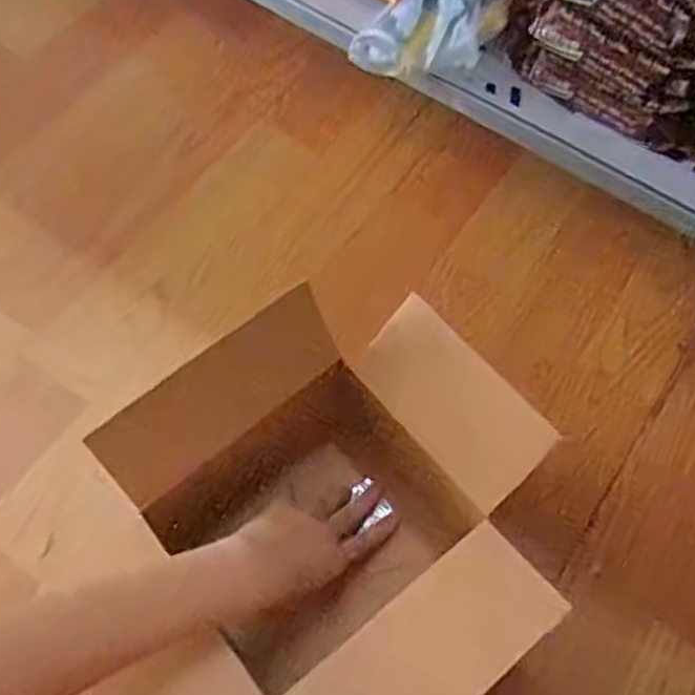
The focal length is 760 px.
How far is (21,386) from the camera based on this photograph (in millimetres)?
678

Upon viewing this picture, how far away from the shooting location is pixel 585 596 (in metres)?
0.607

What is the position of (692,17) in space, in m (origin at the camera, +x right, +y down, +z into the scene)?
(0.241, -0.231, 0.521)

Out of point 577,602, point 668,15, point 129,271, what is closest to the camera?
point 668,15

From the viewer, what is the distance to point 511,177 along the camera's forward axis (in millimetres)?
763

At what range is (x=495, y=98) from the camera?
66.5cm

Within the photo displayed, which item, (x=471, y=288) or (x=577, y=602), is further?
(x=471, y=288)

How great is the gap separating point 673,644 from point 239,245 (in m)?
0.499

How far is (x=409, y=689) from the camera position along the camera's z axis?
1.503 ft

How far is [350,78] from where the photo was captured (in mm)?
812

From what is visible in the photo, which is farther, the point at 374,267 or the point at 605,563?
the point at 374,267

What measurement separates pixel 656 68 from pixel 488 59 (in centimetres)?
14.6

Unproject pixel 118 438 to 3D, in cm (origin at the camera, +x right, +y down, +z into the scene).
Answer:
(-14.0, 5.6, 47.2)

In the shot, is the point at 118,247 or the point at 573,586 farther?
the point at 118,247

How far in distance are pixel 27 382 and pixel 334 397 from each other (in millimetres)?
290

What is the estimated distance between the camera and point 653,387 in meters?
0.684

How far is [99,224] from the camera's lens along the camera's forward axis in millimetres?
737

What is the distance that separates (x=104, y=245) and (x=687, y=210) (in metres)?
0.533

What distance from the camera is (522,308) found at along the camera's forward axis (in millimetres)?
714

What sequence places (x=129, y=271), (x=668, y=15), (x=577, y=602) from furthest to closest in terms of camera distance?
(x=129, y=271) > (x=577, y=602) > (x=668, y=15)

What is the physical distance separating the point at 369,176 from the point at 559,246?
0.658 feet

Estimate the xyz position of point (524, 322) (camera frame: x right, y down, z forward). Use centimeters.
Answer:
(16.6, -2.3, 70.9)

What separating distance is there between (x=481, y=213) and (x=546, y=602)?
407 millimetres
